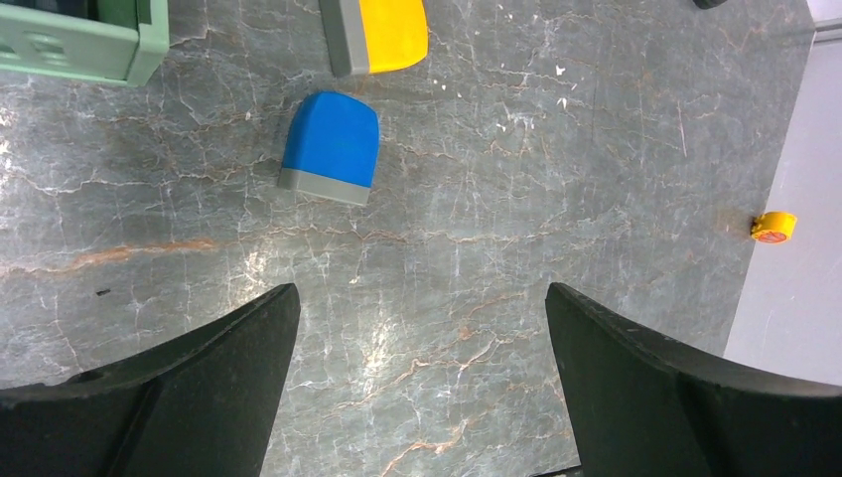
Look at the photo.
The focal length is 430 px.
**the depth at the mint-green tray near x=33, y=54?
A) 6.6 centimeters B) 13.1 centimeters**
B)

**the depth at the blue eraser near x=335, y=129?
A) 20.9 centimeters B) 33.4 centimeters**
A)

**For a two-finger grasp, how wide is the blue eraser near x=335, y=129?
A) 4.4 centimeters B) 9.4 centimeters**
A)

